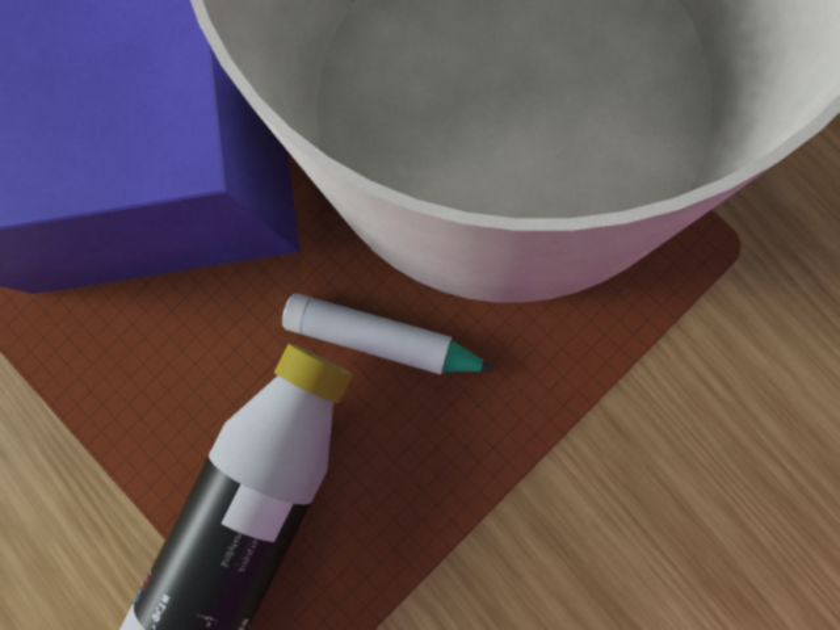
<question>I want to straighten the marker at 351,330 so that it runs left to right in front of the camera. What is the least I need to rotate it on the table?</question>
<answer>~16°</answer>
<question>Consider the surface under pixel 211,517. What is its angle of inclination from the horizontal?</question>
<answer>~12°</answer>
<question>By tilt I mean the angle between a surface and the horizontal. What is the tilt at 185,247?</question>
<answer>~90°</answer>
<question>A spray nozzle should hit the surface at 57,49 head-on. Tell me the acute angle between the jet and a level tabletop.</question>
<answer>~90°</answer>
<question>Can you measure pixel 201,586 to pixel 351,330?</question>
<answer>~12 cm</answer>
